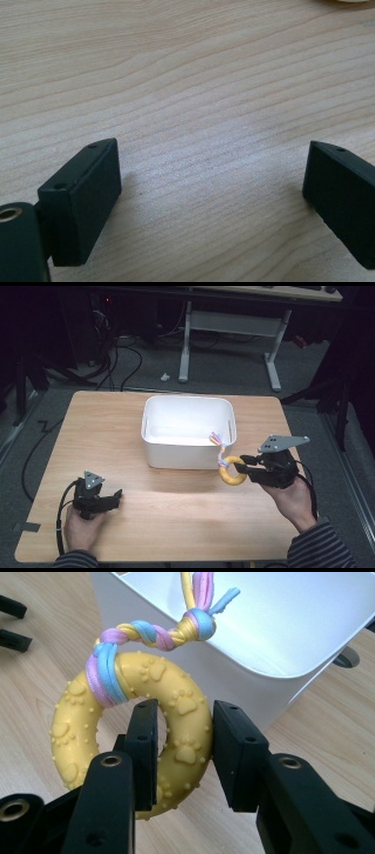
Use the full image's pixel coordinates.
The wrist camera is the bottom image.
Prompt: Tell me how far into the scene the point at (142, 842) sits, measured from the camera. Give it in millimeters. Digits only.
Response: 240

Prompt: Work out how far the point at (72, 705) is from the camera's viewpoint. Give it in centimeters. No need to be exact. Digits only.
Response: 10

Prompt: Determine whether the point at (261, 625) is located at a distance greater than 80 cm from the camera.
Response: no

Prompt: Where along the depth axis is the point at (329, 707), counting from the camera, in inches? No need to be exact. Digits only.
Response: 14

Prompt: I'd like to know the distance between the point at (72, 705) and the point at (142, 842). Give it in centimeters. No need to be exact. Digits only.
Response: 19

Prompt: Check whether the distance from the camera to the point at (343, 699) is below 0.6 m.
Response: yes

